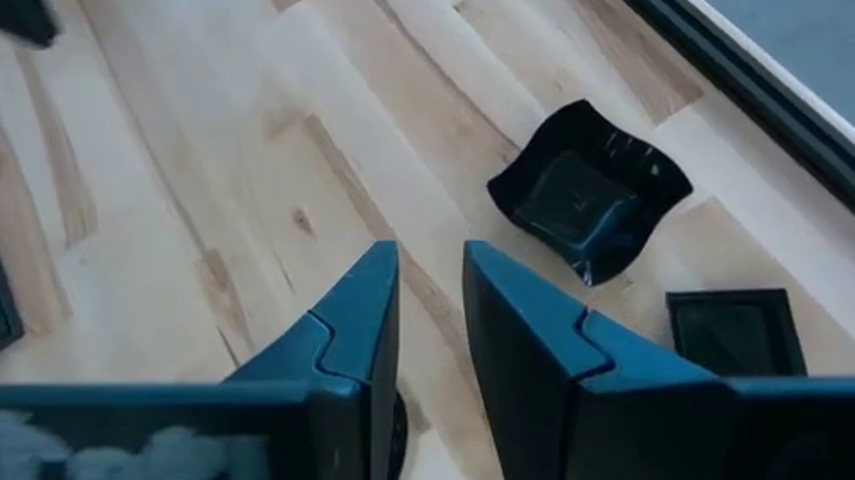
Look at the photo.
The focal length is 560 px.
Aiming the tool tip at the square dish near (733, 329) without moving forward requires 18 centimeters to the right and 13 centimeters down.
The wavy-edged dish near (591, 200) is positioned to the gripper's right.
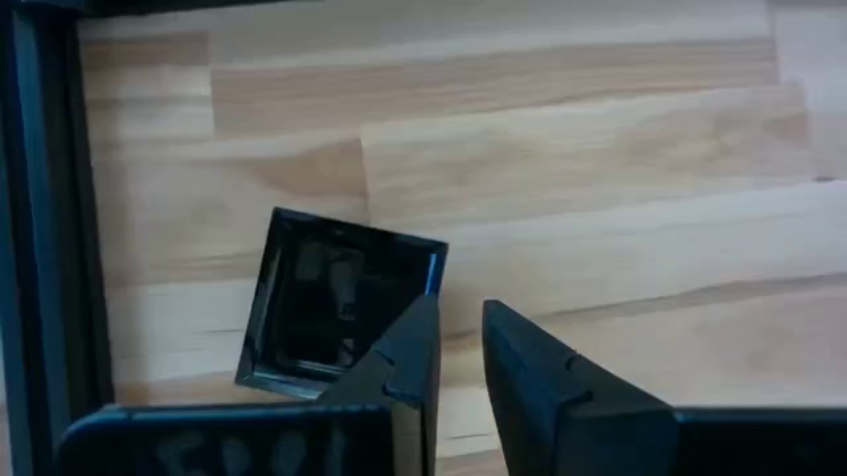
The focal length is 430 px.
The small square plate near (336, 304) is positioned to the gripper's left.
